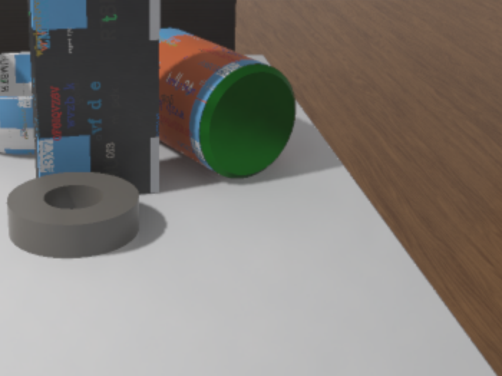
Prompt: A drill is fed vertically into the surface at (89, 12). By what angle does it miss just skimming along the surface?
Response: 0 deg

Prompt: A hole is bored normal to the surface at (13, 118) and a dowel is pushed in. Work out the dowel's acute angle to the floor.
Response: 10 deg

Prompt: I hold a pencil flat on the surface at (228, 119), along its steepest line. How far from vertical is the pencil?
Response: 0 deg

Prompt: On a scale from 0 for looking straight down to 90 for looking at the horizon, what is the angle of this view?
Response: 67 deg

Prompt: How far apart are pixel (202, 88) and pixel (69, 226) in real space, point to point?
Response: 5 inches

